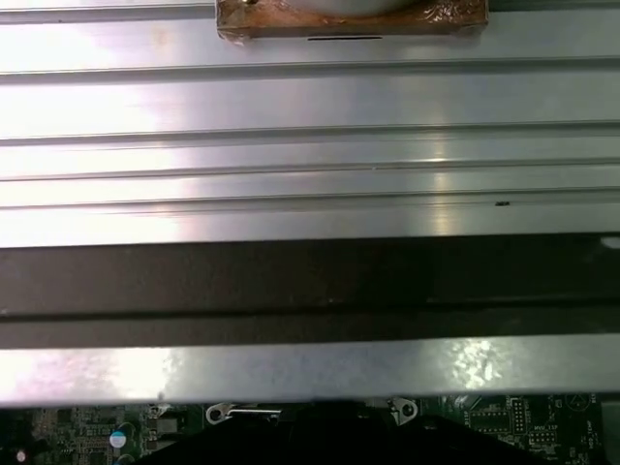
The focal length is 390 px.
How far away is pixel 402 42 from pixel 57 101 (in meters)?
0.207

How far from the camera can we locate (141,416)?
0.613 feet

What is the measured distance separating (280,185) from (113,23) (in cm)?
13.9

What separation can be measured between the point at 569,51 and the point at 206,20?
0.216m

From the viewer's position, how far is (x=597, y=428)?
0.187 meters

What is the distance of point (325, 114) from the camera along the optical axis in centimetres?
22.5

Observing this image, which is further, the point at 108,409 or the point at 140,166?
the point at 140,166

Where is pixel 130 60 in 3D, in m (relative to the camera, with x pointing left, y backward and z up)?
(0.105, -0.225, 0.104)

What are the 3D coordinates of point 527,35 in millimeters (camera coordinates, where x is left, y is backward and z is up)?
(-131, -227, 120)

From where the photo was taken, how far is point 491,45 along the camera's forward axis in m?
0.227

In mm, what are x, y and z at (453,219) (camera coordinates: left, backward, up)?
(-87, -228, 10)

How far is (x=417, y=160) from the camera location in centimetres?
22.6

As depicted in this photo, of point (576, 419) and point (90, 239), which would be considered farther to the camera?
point (90, 239)

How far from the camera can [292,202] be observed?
228mm

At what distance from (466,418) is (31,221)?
264 mm

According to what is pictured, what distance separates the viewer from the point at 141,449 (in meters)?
0.186

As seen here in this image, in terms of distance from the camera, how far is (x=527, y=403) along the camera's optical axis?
0.615ft

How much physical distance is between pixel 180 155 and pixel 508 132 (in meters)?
0.194

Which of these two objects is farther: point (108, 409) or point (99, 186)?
point (99, 186)

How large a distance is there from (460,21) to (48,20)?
242mm

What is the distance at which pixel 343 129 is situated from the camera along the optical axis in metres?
0.225
